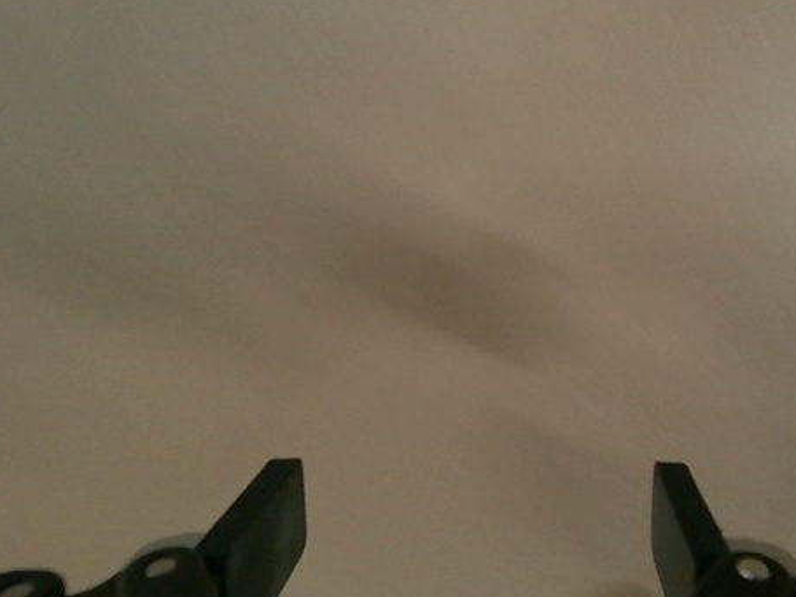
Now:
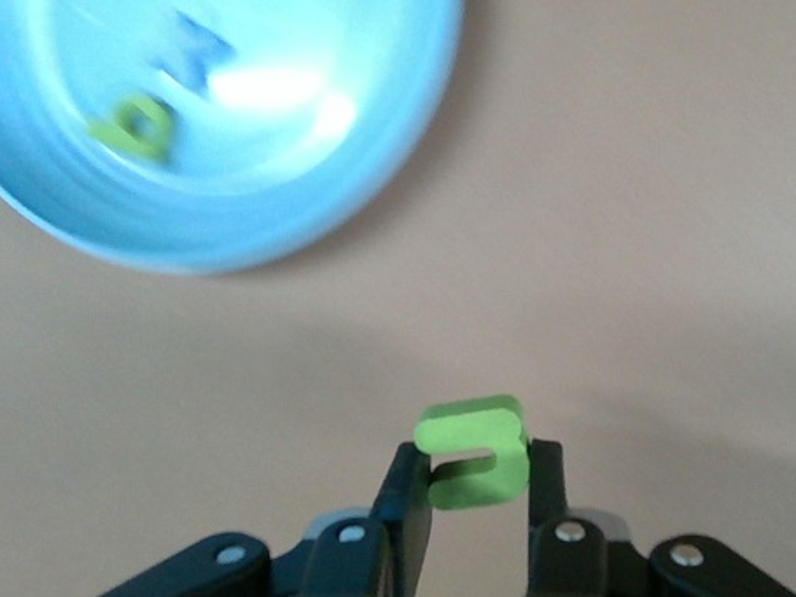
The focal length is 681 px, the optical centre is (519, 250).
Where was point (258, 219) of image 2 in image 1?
out of view
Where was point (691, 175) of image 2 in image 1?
out of view
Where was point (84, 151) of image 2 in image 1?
out of view
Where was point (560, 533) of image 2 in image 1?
on the gripper
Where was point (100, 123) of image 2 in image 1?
out of view
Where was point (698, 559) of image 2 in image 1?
on the gripper
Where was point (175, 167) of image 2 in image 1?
out of view
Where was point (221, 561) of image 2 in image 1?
on the gripper
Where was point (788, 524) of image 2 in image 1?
[549, 345]
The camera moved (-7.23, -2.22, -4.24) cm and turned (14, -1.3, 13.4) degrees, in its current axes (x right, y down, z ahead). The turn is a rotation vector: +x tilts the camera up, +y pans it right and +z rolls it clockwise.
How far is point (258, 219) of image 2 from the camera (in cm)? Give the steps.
In image 1: out of view, so can't triangulate
Depth by eye ≈ 24.5 cm
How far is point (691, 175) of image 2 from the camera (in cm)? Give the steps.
In image 1: out of view, so can't triangulate
Depth by eye ≈ 25.1 cm
